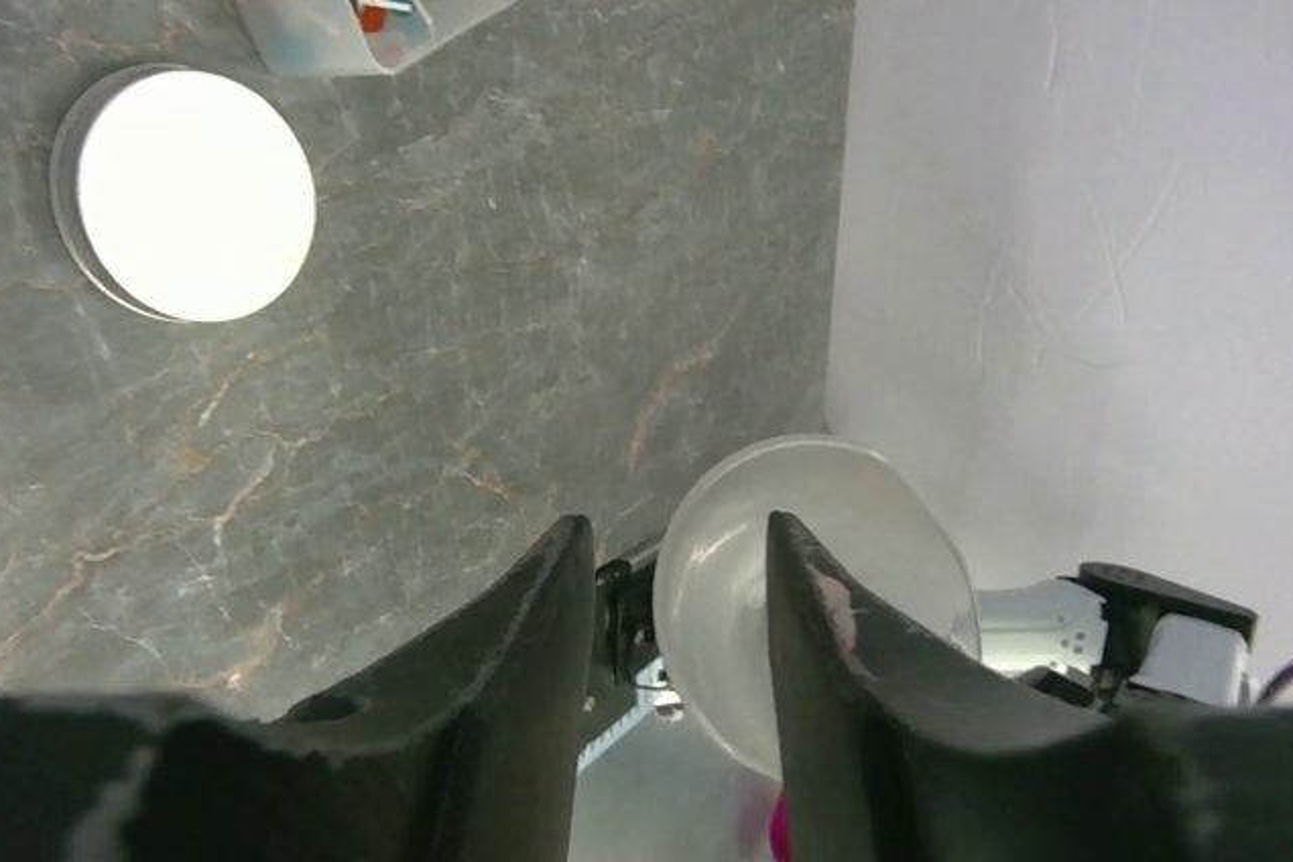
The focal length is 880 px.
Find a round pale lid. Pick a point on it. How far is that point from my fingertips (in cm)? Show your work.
Where the fingertips would meet: pixel (675, 519), depth: about 14.9 cm
Round pale lid: pixel (190, 167), depth: about 28.4 cm
Forward = object depth - fingertip depth = 28.4 - 14.9 = 13.5 cm
Right of the fingertips: about -16.0 cm
Down from the fingertips: about -9.7 cm
Straight-line distance = sqrt(forward^2 + right^2 + down^2) = sqrt(13.5^2 + (-16.0)^2 + (-9.7)^2) = 23.1 cm
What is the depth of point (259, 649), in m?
0.349
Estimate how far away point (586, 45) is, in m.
0.464
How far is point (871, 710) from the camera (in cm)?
6.7
